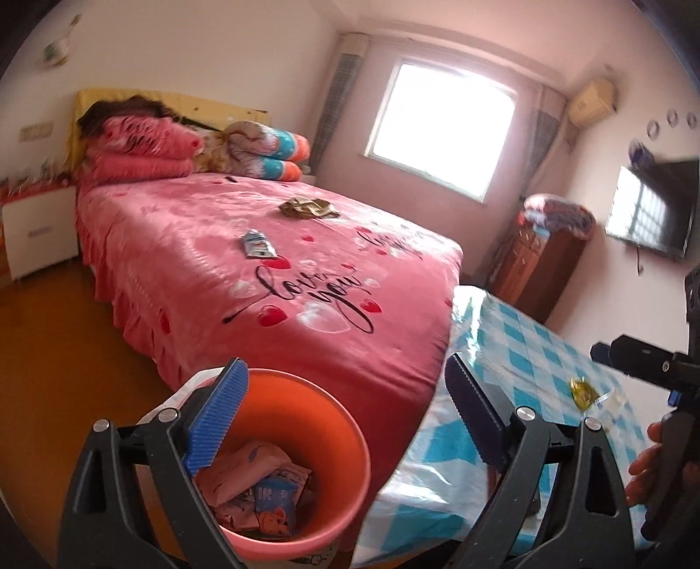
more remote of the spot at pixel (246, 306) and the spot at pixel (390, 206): The spot at pixel (390, 206)
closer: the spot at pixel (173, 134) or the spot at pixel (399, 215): The spot at pixel (173, 134)
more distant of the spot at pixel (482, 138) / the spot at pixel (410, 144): The spot at pixel (410, 144)
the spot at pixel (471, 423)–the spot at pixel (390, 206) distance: 9.8 feet
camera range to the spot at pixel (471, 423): 0.3 feet
